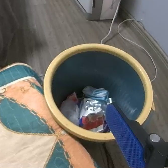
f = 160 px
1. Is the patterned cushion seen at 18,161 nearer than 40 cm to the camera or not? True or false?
True
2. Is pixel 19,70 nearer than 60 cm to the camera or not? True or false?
True
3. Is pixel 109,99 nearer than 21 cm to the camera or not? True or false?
False
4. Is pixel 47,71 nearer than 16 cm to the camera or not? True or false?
False
